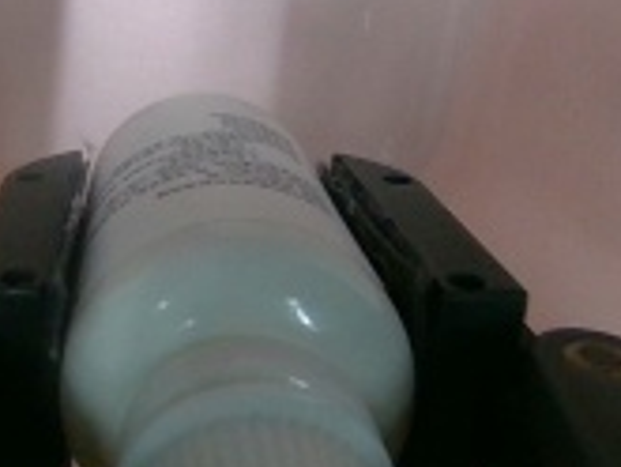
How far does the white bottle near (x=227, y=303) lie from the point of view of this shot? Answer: The camera is 7.1 cm from the white bottle near (x=227, y=303).
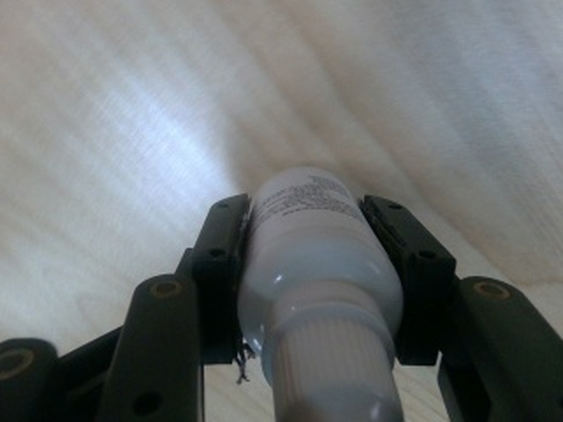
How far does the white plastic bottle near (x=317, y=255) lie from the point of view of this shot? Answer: The camera is 6.9 cm from the white plastic bottle near (x=317, y=255).
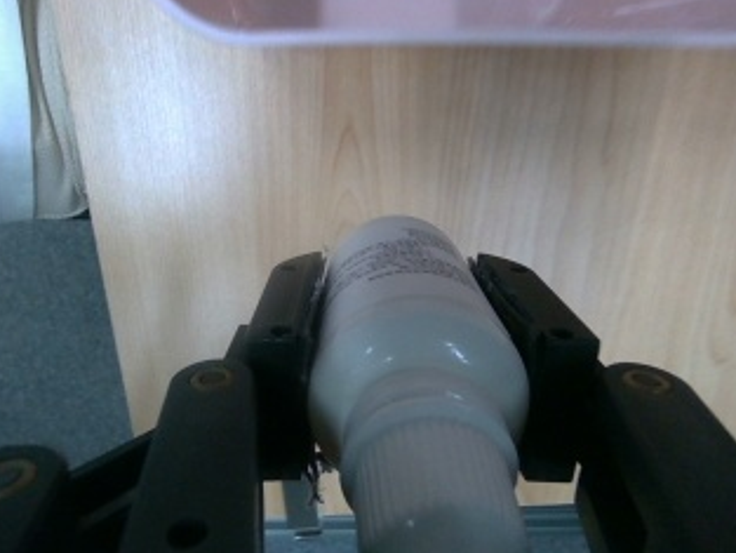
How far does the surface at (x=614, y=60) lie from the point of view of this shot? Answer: The camera is 24.1 cm from the surface at (x=614, y=60).
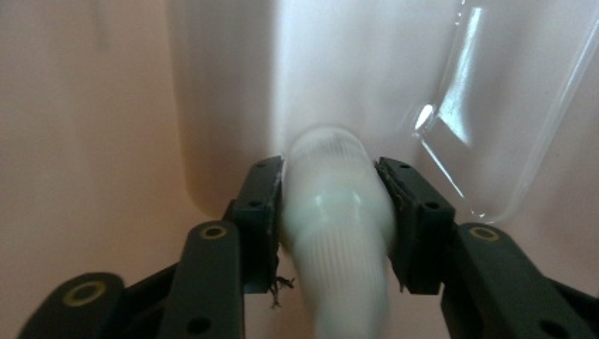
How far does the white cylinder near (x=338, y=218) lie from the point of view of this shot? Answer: The camera is 6.9 cm from the white cylinder near (x=338, y=218).
